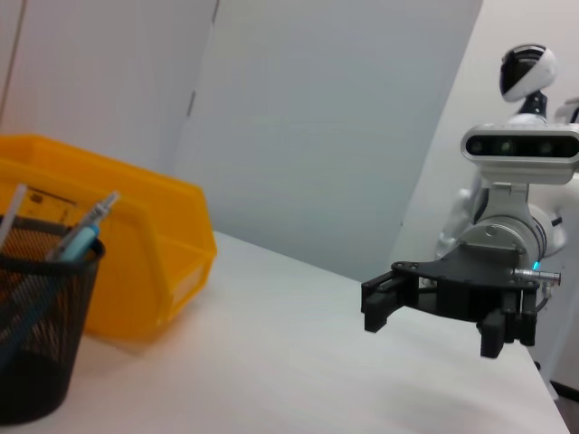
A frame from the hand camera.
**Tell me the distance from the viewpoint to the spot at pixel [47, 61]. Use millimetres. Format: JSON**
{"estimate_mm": 537}

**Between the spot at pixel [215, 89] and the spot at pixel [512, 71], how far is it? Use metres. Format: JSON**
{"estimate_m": 1.431}

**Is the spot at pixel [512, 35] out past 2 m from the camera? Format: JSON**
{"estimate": true}

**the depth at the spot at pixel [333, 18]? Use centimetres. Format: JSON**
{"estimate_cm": 83.5}

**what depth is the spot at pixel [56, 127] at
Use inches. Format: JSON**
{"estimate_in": 23.0}

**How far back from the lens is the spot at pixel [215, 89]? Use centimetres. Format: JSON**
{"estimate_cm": 86.3}

